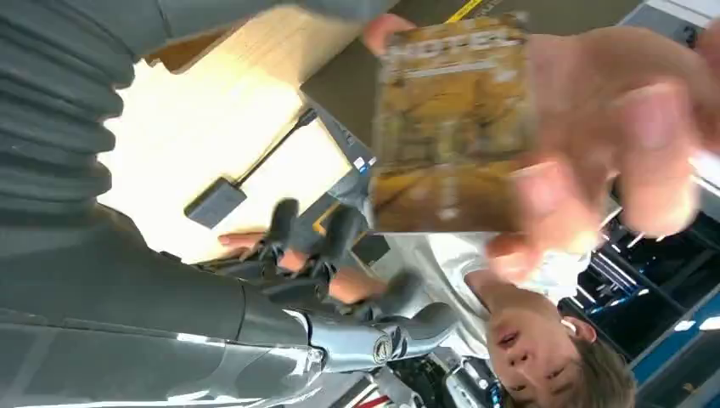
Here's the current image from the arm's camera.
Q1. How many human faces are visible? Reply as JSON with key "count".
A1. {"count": 1}

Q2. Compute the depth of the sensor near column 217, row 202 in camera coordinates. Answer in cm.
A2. about 48.0 cm

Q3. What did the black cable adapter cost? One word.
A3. Unknown

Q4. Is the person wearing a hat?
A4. No, no hat.

